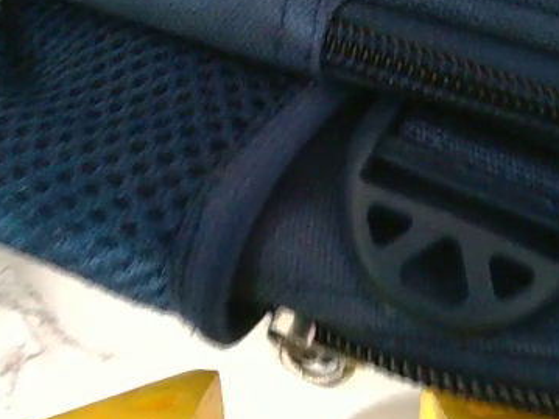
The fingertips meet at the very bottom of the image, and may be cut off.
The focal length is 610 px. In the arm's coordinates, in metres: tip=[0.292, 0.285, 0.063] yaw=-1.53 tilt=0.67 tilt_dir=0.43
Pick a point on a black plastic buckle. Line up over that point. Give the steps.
Black plastic buckle: pixel (467, 228)
Going straight down, the gripper lands at: (387, 364)
Error right in the image ~ 0.024 m
Error up in the image ~ 0.025 m
Image right, in the arm's axes = (cos(yaw), sin(yaw)) = (cos(-1.53), sin(-1.53)) = (0.041, -0.999)
Image up, in the arm's axes = (-sin(yaw), cos(yaw)) = (0.999, 0.041)
Move = error right * image right + error up * image up = 0.024 * (0.041, -0.999) + 0.025 * (0.999, 0.041) = (0.026, -0.023) m
Target = tip + move = (0.292, 0.285) + (0.026, -0.023) = (0.318, 0.262) m
Length of the move = sqrt(0.026**2 + (-0.023)**2) = 0.035 m
Lined up before moving (within 0.02 m)? 0.035 >= 0.02, so no
